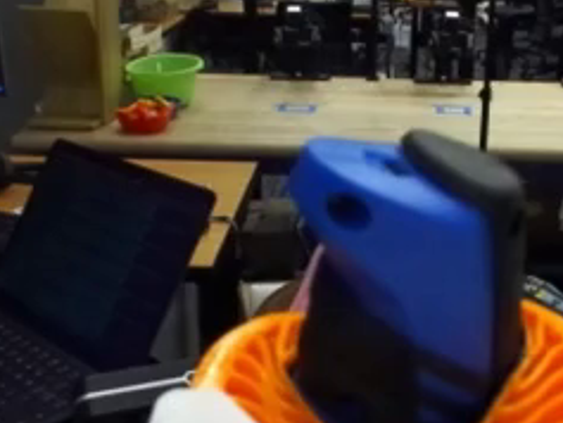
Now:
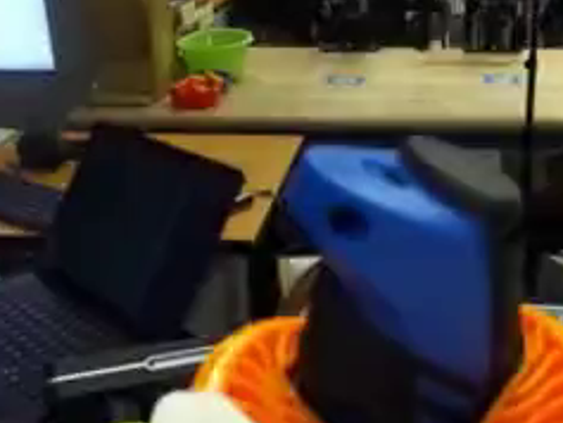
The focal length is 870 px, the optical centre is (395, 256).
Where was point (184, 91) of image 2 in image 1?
[133, 115]
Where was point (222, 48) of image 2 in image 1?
[172, 74]
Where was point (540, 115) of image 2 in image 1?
[493, 144]
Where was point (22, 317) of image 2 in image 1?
out of view
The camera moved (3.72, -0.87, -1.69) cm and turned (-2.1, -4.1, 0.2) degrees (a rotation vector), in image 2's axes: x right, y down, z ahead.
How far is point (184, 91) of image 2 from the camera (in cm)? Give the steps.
Match in image 1: (133, 115)
Lens distortion: small
Without the rotation = (133, 115) rotated by (2.1, 4.1, -0.2) degrees = (198, 86)
Shift in x = 198 - 184 = 14 px
Pixels from centre = 198 - 395 = -197 px
Depth = (focal length * move right - pixels from centre * move ahead) / shift = (870 * 3.72 - (-197) * (-1.69)) / 14 = (3236.4 - 332.93) / 14 = 2903.47 / 14 = 207.4 cm
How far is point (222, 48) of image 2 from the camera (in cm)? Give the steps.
Match in image 1: (172, 74)
Lens distortion: small
Without the rotation = (172, 74) rotated by (2.1, 4.1, -0.2) degrees = (235, 44)
Shift in x = 235 - 222 = 13 px
Pixels from centre = 235 - 395 = -160 px
Depth = (focal length * move right - pixels from centre * move ahead) / shift = (870 * 3.72 - (-160) * (-1.69)) / 13 = (3236.4 - 270.4) / 13 = 2966 / 13 = 228.2 cm
